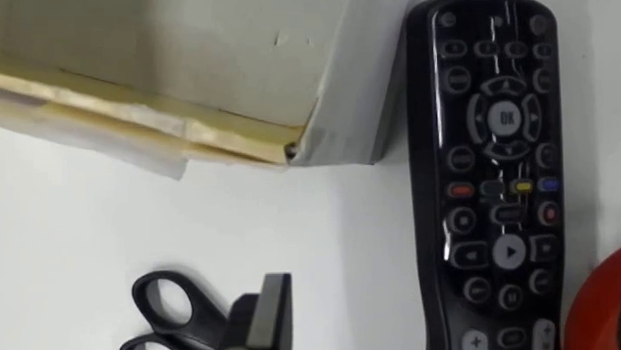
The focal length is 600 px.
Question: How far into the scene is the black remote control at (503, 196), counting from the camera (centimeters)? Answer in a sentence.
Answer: From the viewpoint of this photo, the black remote control at (503, 196) is 17.8 centimeters away.

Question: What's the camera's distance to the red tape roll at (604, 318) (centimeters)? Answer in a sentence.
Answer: Seen from the camera, the red tape roll at (604, 318) lies at a depth of 16.5 centimeters.

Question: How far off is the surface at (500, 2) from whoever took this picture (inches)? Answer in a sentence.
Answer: From the viewpoint of this photo, the surface at (500, 2) is 7.1 inches away.

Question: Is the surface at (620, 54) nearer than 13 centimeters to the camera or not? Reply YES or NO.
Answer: NO

